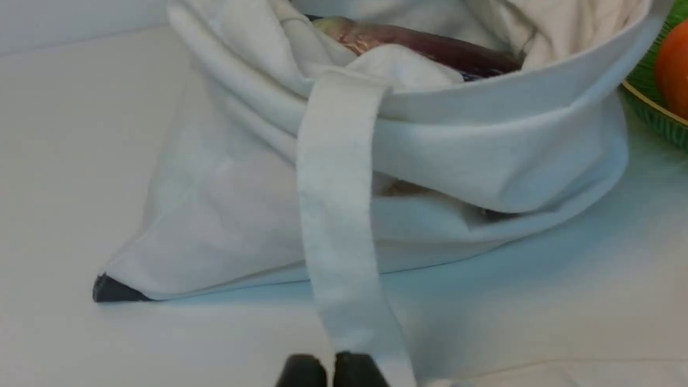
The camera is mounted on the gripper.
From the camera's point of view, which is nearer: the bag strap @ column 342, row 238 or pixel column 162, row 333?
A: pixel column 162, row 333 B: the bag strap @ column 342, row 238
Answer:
B
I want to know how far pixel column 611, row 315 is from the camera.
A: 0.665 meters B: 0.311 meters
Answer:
B
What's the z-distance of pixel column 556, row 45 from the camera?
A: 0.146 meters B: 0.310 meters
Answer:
B
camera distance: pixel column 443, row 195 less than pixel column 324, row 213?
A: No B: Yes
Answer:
A
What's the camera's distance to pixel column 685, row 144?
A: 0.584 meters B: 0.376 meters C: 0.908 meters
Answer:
B
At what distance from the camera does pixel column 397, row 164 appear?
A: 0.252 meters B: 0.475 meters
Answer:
A
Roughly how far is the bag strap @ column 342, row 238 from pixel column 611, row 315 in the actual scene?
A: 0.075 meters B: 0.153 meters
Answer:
B
